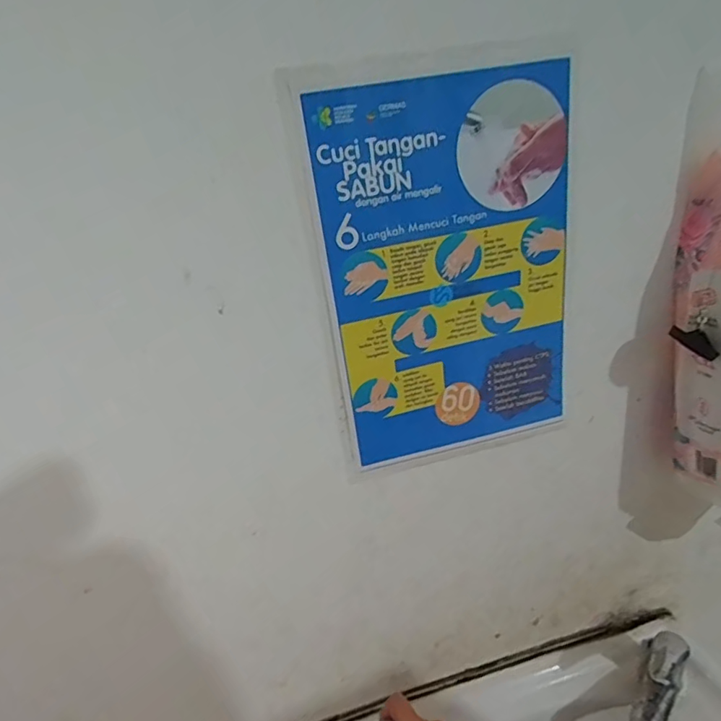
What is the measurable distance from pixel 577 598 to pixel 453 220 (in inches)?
18.20

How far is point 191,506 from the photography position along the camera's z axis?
41.8 centimetres

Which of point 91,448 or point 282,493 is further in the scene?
point 282,493

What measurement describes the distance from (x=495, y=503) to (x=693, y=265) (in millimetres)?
274

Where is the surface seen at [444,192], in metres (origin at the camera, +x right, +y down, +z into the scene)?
(0.061, -0.122, 0.377)

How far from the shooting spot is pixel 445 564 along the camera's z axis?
52.0 cm

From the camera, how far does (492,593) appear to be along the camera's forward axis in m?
0.552

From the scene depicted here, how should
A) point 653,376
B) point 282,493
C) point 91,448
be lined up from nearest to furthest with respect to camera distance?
point 91,448
point 282,493
point 653,376

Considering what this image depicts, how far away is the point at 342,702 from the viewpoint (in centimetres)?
55.0

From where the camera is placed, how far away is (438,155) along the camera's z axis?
0.366m

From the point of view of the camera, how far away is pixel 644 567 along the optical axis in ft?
2.038

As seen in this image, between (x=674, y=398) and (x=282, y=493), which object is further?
(x=674, y=398)

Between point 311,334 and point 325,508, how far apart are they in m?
0.158

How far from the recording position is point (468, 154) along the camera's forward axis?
1.221 ft

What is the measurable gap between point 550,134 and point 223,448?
346mm

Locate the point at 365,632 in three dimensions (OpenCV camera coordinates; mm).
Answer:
(5, 271, 520)

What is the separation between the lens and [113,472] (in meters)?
0.390

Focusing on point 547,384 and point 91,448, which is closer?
point 91,448

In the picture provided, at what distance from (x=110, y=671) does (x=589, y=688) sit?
0.508m

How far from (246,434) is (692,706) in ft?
1.829

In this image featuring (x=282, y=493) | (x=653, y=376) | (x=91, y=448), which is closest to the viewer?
(x=91, y=448)

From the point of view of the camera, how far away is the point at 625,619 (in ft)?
2.030

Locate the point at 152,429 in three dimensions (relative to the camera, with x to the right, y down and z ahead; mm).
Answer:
(-161, 53, 402)
